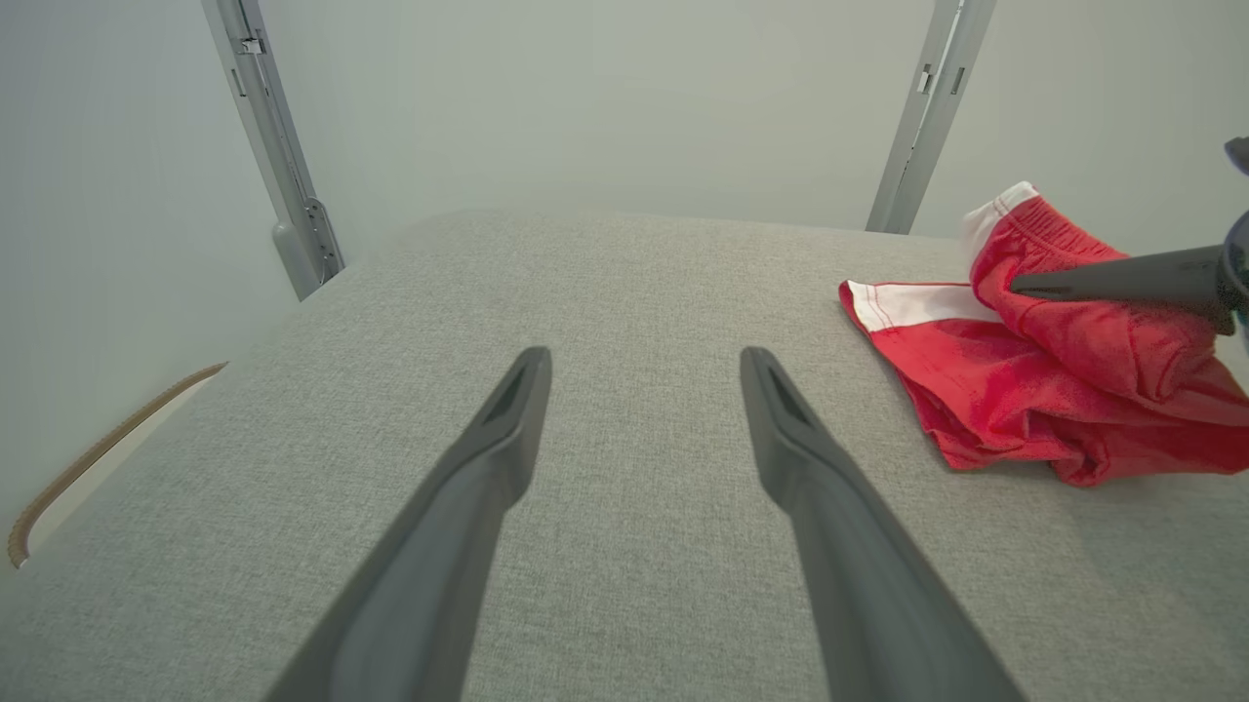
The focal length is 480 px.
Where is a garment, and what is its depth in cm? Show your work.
Position in the image: (975, 390)
Endpoints: (970, 214), (1119, 477)
Size in pixels = √((1119 - 970)² + (477 - 214)²) = 302 px
Actual size ≈ 15.3 cm
Depth = focal length × actual size / size in pixels = 480 × 15.3 / 302 = 24.3 cm
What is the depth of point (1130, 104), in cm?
63.3
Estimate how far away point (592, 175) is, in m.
0.787
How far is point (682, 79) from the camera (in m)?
0.691
